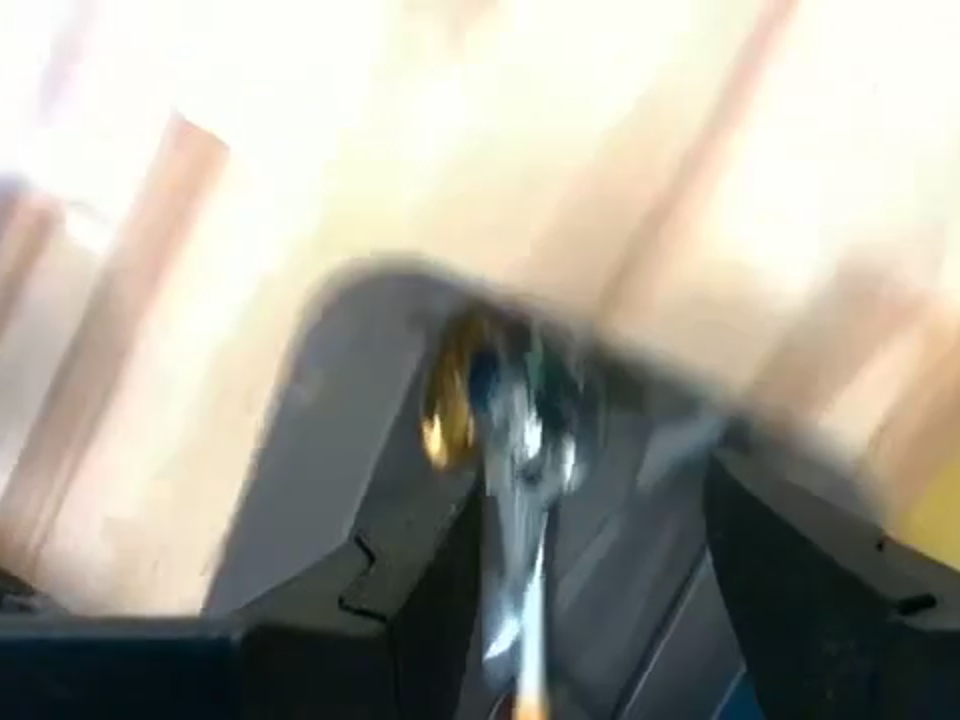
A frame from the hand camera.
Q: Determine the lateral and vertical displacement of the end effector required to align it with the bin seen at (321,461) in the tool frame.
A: left by 9.1cm, down by 6.1cm
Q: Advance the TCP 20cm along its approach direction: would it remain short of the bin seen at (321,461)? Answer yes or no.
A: no
